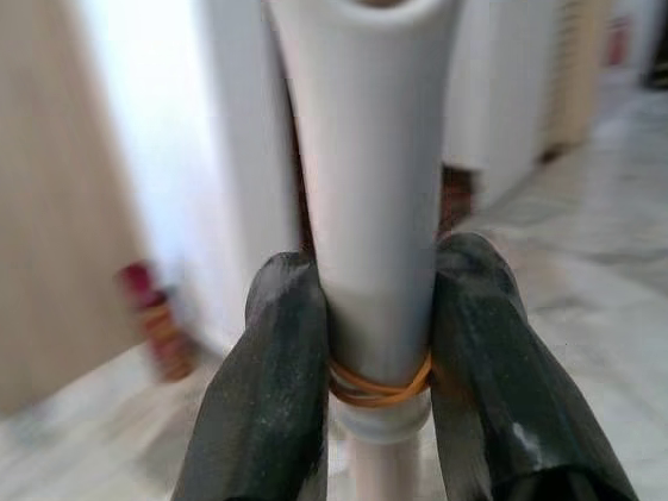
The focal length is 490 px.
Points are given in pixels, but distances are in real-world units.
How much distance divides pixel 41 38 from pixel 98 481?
0.874 metres

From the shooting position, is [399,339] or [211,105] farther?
[211,105]

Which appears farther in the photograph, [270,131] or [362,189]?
[270,131]

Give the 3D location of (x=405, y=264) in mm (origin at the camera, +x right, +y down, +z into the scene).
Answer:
(11, 2, 76)

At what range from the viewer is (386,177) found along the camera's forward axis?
0.068 metres

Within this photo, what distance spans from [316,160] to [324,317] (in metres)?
0.024

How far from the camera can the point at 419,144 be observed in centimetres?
6.8

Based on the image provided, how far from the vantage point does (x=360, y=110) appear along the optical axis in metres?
0.063

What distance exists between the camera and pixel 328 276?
0.080 m

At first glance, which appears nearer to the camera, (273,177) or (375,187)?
(375,187)

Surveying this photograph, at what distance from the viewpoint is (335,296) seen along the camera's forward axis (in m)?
0.080

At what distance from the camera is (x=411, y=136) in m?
0.066

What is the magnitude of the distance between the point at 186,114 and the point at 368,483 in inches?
33.65

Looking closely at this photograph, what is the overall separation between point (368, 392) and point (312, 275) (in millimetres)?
24

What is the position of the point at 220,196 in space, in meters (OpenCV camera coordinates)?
(-0.208, -0.099, 0.902)

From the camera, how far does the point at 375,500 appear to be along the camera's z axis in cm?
11.8

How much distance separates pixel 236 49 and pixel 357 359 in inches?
32.90

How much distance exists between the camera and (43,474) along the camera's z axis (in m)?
0.987

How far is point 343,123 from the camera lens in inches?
2.54

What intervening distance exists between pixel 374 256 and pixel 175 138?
0.922m

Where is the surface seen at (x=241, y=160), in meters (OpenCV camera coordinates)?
(-0.167, -0.164, 0.880)
